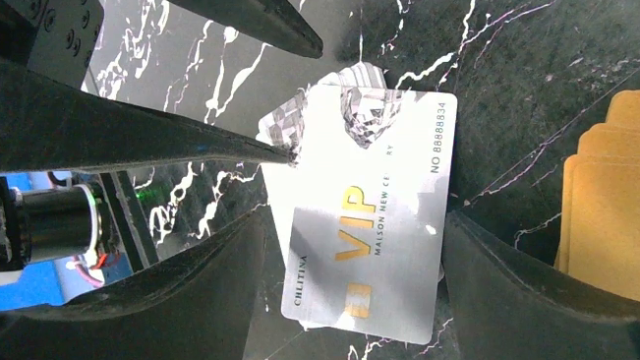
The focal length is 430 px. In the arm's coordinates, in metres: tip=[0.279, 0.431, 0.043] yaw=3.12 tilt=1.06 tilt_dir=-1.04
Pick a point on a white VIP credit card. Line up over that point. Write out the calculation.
White VIP credit card: at (376, 154)
Spot straight below the gripper: (352, 218)
Offset right in the picture: about 0.006 m
Offset up in the picture: about 0.022 m
Picture right, in the arm's axes = (cos(yaw), sin(yaw)) = (cos(3.12), sin(3.12)) = (-1.000, 0.022)
Picture up, in the arm's axes = (-sin(yaw), cos(yaw)) = (-0.022, -1.000)
Move = offset right * picture right + offset up * picture up = 0.006 * (-1.000, 0.022) + 0.022 * (-0.022, -1.000) = (-0.006, -0.022) m
Target = tip + move = (0.279, 0.431) + (-0.006, -0.022) = (0.273, 0.409) m
Length of the move = sqrt((-0.006)^2 + (-0.022)^2) = 0.023 m
Already lined up (within 0.02 m)? 0.023 >= 0.02, so no
